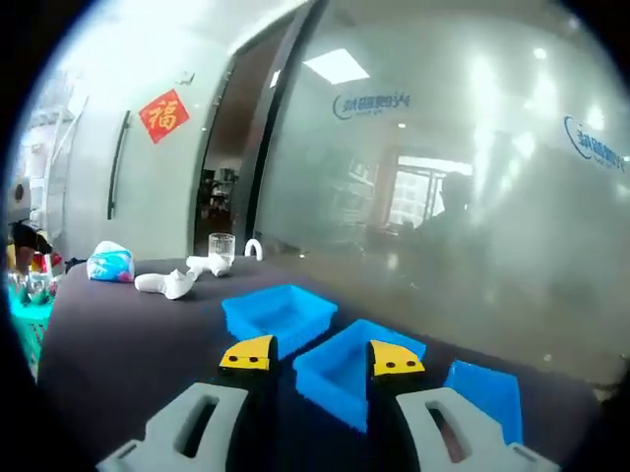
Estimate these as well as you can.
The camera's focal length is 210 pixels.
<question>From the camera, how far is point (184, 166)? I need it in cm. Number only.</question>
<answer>121.6</answer>
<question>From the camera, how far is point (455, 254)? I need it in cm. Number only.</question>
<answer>37.5</answer>
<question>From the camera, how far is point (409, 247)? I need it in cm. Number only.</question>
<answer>43.9</answer>
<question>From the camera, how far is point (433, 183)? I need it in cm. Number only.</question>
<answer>39.4</answer>
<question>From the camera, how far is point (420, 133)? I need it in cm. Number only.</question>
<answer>39.8</answer>
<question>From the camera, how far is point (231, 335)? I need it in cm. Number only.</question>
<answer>28.5</answer>
